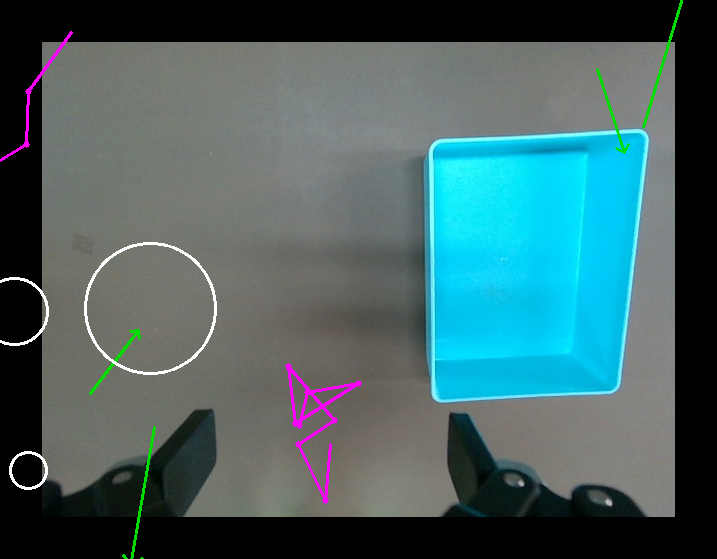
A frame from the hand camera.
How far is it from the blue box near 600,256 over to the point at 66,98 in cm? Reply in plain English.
Somewhere around 72.7 cm.
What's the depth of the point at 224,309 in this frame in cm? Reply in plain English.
The point at 224,309 sits about 58.2 cm away.
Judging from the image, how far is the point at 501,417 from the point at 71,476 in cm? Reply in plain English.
Straight line: 70.5 cm.
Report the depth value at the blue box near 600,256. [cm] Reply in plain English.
The blue box near 600,256 sits about 50.9 cm away.
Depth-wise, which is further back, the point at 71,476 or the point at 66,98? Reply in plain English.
The point at 71,476, by depth.
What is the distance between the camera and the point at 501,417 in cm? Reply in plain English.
Looks like 62.0 cm.
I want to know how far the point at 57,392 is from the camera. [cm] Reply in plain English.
Estimated at 61.6 cm.
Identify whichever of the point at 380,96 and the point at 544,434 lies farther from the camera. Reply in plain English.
The point at 544,434 is the farther one.
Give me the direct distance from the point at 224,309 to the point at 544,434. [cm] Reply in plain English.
Somewhere around 53.5 cm.
